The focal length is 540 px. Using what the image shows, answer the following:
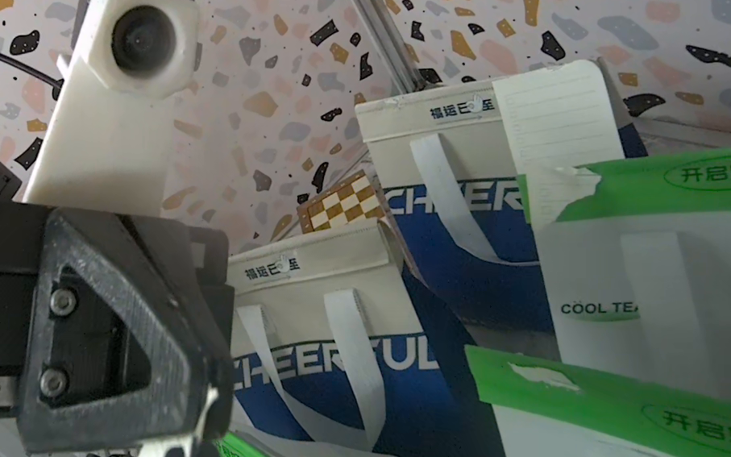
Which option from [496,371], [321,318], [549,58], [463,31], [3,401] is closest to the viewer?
[3,401]

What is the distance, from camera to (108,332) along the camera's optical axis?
0.143 m

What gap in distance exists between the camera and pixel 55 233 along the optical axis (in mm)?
139

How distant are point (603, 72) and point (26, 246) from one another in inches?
15.63

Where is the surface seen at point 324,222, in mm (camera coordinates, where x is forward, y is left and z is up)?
(838, 66, 10)

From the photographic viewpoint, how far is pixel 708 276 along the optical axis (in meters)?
0.375

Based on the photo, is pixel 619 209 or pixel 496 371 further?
pixel 619 209

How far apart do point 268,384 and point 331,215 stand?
372 mm

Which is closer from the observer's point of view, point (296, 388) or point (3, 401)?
point (3, 401)

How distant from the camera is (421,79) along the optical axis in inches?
40.98

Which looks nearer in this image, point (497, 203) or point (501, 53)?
point (497, 203)

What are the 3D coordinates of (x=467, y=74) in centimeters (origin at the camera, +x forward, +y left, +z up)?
(95.1, -15.2, 23.5)

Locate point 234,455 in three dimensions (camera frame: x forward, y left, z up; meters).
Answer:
(0.337, 0.081, -0.129)

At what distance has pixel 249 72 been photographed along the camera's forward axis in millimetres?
876

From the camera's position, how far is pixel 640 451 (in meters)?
0.293

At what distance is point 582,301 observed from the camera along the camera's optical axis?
16.15 inches

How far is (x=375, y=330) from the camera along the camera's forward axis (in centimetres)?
45.1

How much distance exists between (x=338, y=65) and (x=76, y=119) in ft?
2.787

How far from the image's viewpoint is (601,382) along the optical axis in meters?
0.288

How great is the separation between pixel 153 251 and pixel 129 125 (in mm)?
47

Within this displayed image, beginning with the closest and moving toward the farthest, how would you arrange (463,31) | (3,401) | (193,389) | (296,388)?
(193,389) → (3,401) → (296,388) → (463,31)

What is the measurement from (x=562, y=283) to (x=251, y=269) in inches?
8.56
